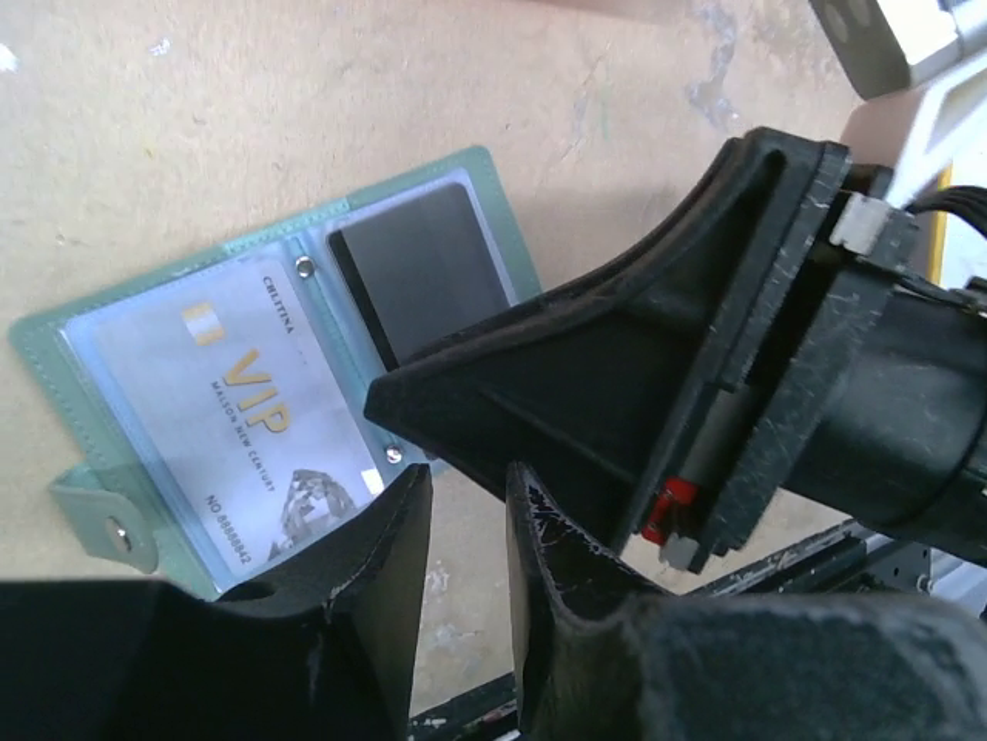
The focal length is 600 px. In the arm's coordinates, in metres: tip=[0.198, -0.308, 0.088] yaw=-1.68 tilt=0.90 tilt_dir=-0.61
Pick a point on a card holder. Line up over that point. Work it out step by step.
Card holder: pixel (221, 466)
Going straight down, the gripper lands at: (442, 465)
Error right in the image ≈ -0.047 m
Error up in the image ≈ -0.007 m
Image right, in the arm's axes = (cos(yaw), sin(yaw)) = (cos(-1.68), sin(-1.68)) = (-0.109, -0.994)
Image up, in the arm's axes = (-sin(yaw), cos(yaw)) = (0.994, -0.109)
Move = error right × image right + error up × image up = -0.047 × (-0.109, -0.994) + (-0.007) × (0.994, -0.109) = (-0.002, 0.047) m
Goal = tip + move = (0.198, -0.308) + (-0.002, 0.047) = (0.196, -0.261) m
Length of the move = √((-0.002)² + 0.047²) = 0.047 m
Lined up already (within 0.02 m)? 0.047 ≥ 0.02, so no
